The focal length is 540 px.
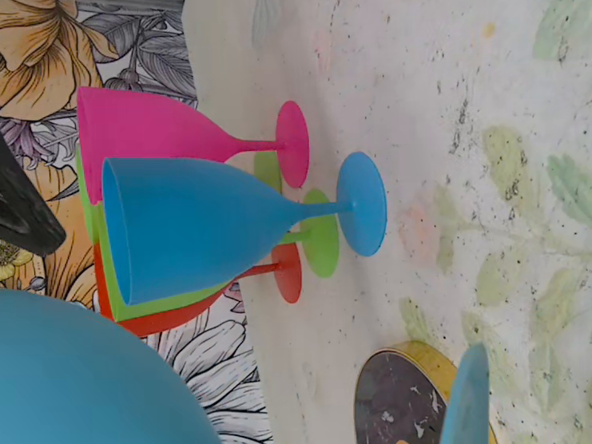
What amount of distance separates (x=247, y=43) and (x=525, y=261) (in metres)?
0.434

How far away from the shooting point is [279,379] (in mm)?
646

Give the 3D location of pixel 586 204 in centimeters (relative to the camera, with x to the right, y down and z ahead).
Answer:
(13.1, -0.8, 22.2)

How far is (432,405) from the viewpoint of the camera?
1.043ft

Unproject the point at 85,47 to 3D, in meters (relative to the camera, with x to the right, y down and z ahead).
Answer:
(-0.267, -0.218, 0.843)

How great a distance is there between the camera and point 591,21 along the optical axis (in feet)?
0.700

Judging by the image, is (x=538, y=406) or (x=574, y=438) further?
(x=538, y=406)

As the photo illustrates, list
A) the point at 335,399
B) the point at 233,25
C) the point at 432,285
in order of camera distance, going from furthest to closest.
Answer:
1. the point at 233,25
2. the point at 335,399
3. the point at 432,285

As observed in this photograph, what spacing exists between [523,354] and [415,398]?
0.302 feet

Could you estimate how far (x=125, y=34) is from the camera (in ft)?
2.852

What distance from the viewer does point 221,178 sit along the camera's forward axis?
0.355 metres

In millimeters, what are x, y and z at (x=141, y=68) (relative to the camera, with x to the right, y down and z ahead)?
(-203, -201, 859)

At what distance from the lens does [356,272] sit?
436 millimetres

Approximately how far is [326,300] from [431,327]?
163 mm

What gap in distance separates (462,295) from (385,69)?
153 mm

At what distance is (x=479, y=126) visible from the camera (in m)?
0.285

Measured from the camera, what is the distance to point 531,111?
24.9 centimetres

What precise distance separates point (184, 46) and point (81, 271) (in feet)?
1.158

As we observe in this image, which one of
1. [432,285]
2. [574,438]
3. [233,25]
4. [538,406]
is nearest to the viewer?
[574,438]

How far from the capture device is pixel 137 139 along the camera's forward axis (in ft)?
1.465

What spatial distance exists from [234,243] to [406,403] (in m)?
0.147

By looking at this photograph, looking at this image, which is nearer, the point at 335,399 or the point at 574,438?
the point at 574,438
